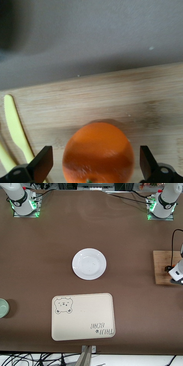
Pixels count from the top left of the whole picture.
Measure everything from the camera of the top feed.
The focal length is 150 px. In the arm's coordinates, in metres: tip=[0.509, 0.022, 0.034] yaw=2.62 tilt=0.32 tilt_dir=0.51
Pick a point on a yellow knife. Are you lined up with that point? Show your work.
Yellow knife: pixel (17, 129)
Where the gripper would land: (96, 149)
Error right in the picture ≈ -0.114 m
Error up in the picture ≈ 0.001 m
Picture right, in the arm's axes = (cos(yaw), sin(yaw)) = (cos(2.62), sin(2.62)) = (-0.867, 0.498)
Picture up, in the arm's axes = (-sin(yaw), cos(yaw)) = (-0.498, -0.867)
Move = error right × picture right + error up × picture up = -0.114 × (-0.867, 0.498) + 0.001 × (-0.498, -0.867) = (0.098, -0.058) m
New position = tip + move = (0.509, 0.022) + (0.098, -0.058) = (0.607, -0.036) m
Length of the move = √(0.098² + (-0.058)²) = 0.114 m
Lined up (within 0.02 m)? 0.114 ≥ 0.02, so no
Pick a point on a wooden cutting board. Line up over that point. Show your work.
Wooden cutting board: pixel (134, 99)
Where the gripper would land: (96, 149)
Error right in the picture ≈ 0.040 m
Error up in the picture ≈ 0.051 m
Picture right, in the arm's axes = (cos(yaw), sin(yaw)) = (cos(2.62), sin(2.62)) = (-0.867, 0.498)
Picture up, in the arm's axes = (-sin(yaw), cos(yaw)) = (-0.498, -0.867)
Move = error right × picture right + error up × picture up = 0.040 × (-0.867, 0.498) + 0.051 × (-0.498, -0.867) = (-0.060, -0.024) m
New position = tip + move = (0.509, 0.022) + (-0.060, -0.024) = (0.449, -0.002) m
Length of the move = √((-0.060)² + (-0.024)²) = 0.065 m
Lined up before the move (within 0.02 m)? 0.065 ≥ 0.02, so no
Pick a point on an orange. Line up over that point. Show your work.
Orange: pixel (97, 153)
Where the gripper would land: (96, 149)
Error right in the picture ≈ 0.007 m
Error up in the picture ≈ 0.017 m, ignoring height (the point only appears below the landing spot because of the viewpoint)
Picture right, in the arm's axes = (cos(yaw), sin(yaw)) = (cos(2.62), sin(2.62)) = (-0.867, 0.498)
Picture up, in the arm's axes = (-sin(yaw), cos(yaw)) = (-0.498, -0.867)
Move = error right × picture right + error up × picture up = 0.007 × (-0.867, 0.498) + 0.017 × (-0.498, -0.867) = (-0.015, -0.011) m
New position = tip + move = (0.509, 0.022) + (-0.015, -0.011) = (0.494, 0.011) m
Length of the move = √((-0.015)² + (-0.011)²) = 0.019 m
Lined up before the move (within 0.02 m)? 0.019 < 0.02, so yes
